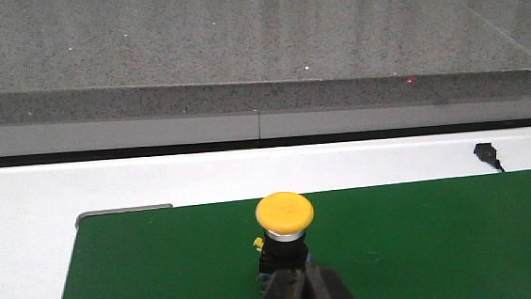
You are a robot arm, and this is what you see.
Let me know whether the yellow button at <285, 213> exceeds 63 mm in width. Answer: No.
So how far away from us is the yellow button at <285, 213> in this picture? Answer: Estimated at 0.299 m.
